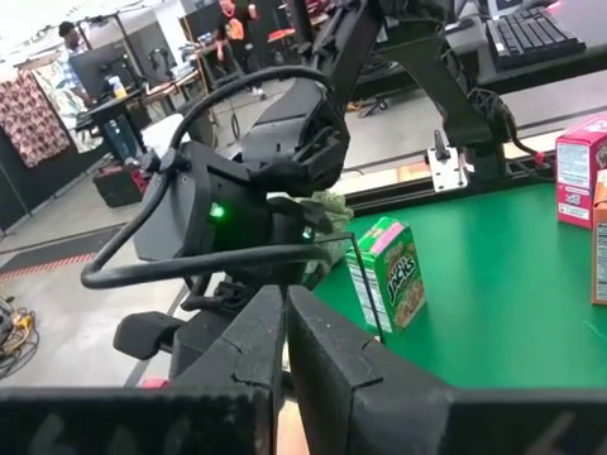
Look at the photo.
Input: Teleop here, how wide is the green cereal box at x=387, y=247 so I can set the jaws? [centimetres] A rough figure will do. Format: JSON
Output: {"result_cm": 8}
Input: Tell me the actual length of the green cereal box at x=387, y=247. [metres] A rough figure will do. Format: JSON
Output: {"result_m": 0.13}
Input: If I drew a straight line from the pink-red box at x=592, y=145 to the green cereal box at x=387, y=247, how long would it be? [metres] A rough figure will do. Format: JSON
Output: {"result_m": 0.26}
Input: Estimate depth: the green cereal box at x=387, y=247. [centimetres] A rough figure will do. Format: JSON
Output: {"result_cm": 44}
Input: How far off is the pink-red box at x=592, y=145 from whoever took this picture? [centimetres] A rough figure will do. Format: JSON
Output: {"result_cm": 46}
